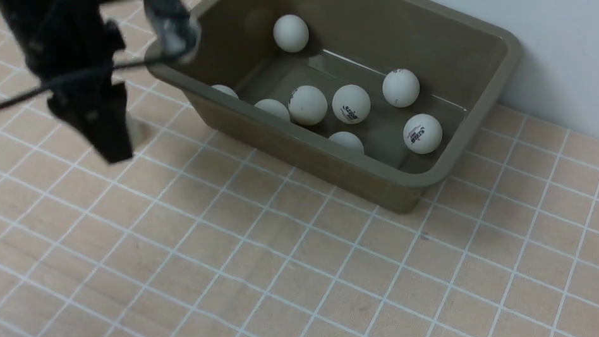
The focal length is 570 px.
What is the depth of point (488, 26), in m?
0.572
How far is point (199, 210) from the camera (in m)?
0.544
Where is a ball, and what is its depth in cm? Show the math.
Position in the image: (421, 130)
Edge pixels: (422, 114), (422, 153)
Apparent span = 153 - 114 = 39 px
Actual span ≈ 3.9 cm
Distance from the camera = focal length × actual span / apparent span = 570 × 3.9 / 39 = 57.0 cm
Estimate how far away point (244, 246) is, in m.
0.526
